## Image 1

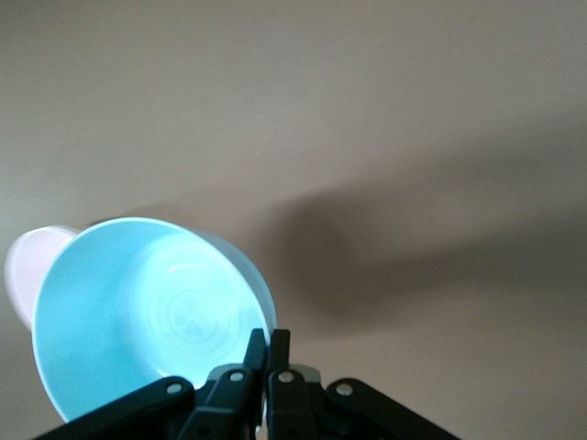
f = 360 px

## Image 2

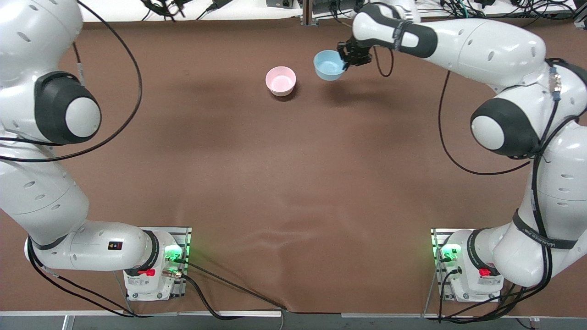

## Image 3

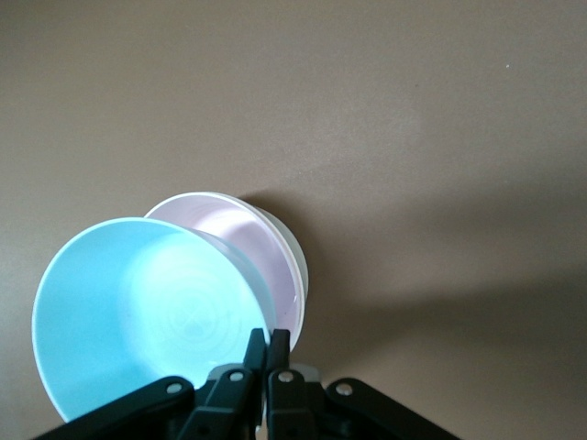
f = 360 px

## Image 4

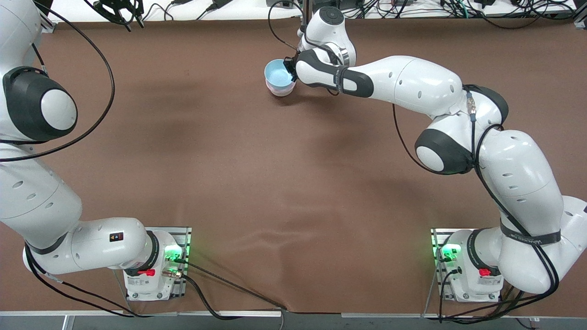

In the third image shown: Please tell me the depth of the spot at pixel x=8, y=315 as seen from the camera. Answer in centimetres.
35.4 centimeters
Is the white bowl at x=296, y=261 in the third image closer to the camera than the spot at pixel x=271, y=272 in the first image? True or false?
true
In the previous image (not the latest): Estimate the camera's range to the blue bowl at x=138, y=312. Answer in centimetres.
19.7 centimeters
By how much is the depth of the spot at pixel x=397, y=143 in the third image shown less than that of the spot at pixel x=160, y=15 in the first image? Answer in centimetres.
6.4 centimeters
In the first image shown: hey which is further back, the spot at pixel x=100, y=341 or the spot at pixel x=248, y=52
the spot at pixel x=248, y=52
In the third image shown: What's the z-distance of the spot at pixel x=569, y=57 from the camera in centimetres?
18.2 centimeters
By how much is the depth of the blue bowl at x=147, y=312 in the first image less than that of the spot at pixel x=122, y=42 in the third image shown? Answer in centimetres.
7.6 centimeters
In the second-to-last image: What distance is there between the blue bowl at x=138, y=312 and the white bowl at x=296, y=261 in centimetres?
9.5 centimeters
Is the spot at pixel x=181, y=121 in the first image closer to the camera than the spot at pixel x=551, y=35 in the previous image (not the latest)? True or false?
false
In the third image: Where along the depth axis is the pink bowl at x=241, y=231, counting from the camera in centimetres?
24.6 centimeters
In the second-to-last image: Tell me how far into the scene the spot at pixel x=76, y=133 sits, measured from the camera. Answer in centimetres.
30.0 centimeters
